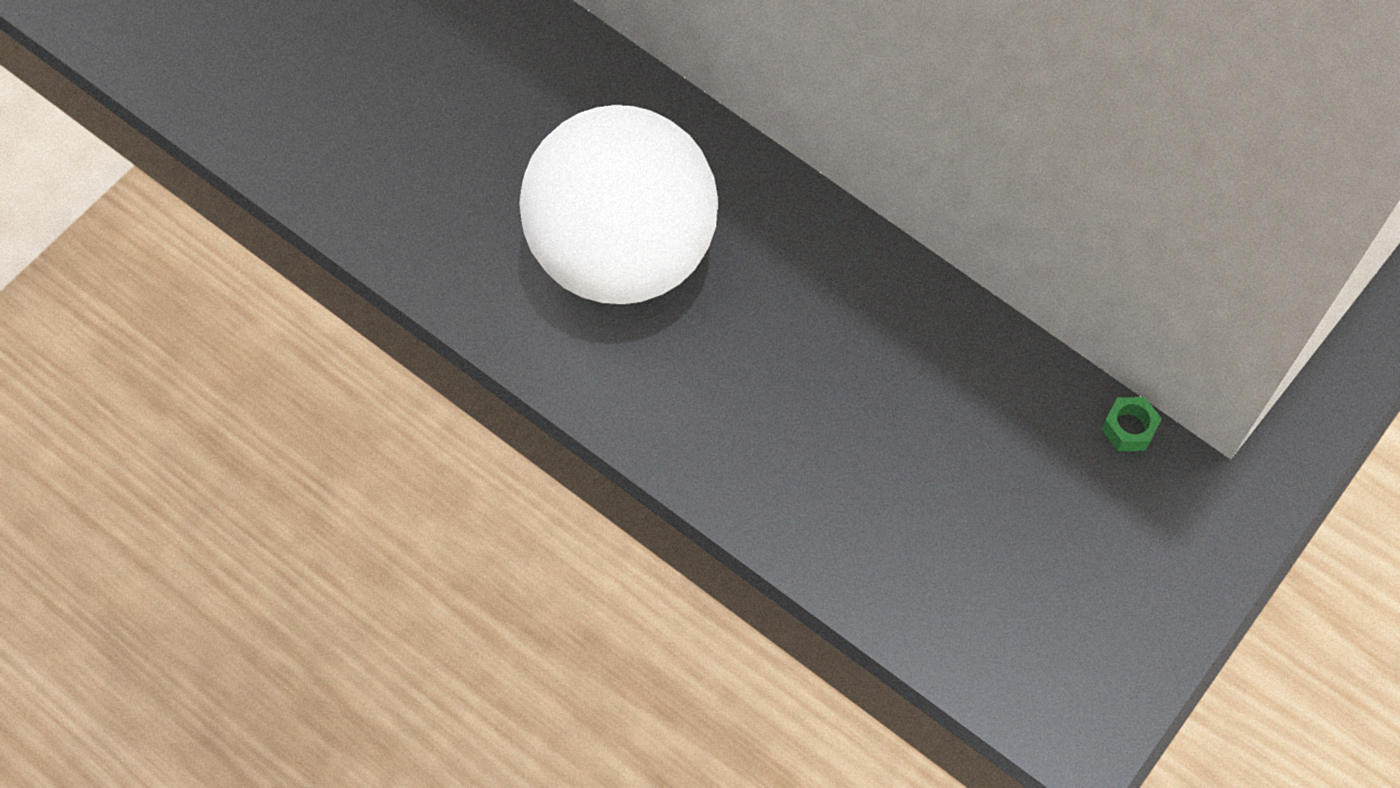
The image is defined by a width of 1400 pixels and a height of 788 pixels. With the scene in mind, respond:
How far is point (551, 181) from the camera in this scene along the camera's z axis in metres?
0.355

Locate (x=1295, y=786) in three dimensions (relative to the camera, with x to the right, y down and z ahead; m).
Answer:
(0.345, 0.227, 1.063)

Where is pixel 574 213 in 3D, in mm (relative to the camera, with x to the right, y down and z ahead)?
(-24, -35, 352)

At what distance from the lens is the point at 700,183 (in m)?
0.360

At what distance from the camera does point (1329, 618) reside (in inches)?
43.49

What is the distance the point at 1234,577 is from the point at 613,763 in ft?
2.475

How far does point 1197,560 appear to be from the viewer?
14.12 inches

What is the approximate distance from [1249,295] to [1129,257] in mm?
25

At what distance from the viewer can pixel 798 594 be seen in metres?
0.357

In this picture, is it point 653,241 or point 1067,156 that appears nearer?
point 1067,156

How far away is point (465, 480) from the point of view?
1.149m

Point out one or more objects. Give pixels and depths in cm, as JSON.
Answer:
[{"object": "nut", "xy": [1140, 412], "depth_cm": 36.9}]

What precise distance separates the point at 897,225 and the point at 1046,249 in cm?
4.3

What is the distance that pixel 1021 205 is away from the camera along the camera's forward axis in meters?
0.350

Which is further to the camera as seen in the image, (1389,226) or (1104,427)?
(1104,427)

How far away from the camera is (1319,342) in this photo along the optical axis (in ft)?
1.204

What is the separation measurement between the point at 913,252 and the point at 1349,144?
0.411ft

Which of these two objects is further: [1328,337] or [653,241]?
[1328,337]
